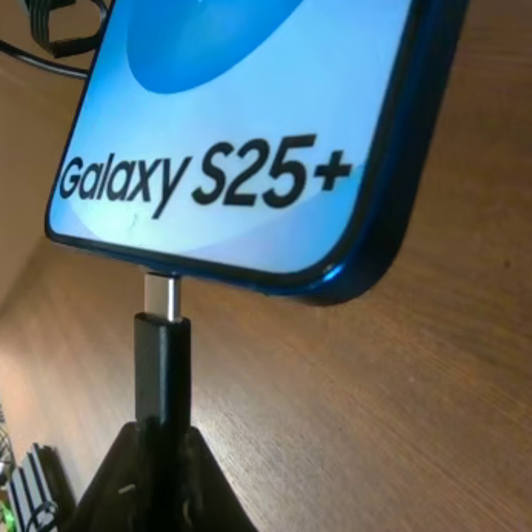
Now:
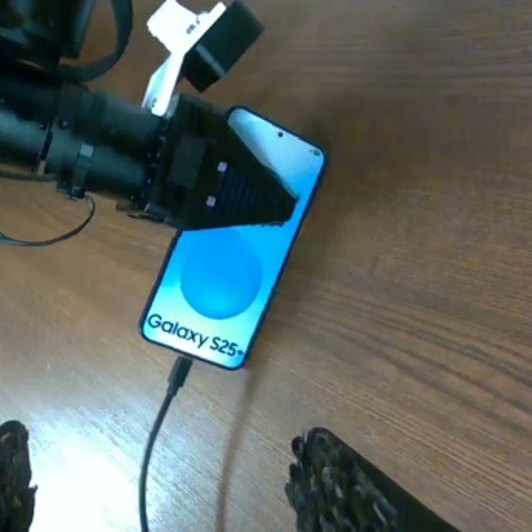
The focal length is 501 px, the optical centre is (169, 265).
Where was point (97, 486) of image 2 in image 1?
hidden
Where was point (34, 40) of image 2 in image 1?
moved
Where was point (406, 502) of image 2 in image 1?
on the gripper
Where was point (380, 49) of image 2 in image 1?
out of view
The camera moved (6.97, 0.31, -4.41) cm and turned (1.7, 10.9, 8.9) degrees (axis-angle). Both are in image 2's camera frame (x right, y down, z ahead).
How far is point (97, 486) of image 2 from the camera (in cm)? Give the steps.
Match in image 1: hidden, so can't triangulate
Depth by eye ≈ 38.7 cm
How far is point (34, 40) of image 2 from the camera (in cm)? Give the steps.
Match in image 1: it moved, so can't triangulate
Depth by eye ≈ 25.0 cm
